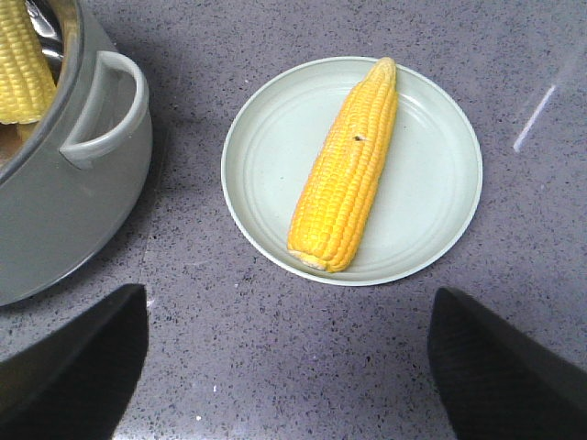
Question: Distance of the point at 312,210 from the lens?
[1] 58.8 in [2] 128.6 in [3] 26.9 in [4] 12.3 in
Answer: 4

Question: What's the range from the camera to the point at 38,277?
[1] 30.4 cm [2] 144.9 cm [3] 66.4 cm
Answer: 1

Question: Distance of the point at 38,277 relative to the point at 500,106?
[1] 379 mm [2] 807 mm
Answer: 1

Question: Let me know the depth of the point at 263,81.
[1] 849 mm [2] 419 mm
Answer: 2

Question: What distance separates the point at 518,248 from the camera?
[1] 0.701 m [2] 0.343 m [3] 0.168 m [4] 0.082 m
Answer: 2

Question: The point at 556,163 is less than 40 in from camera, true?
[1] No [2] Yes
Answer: 2

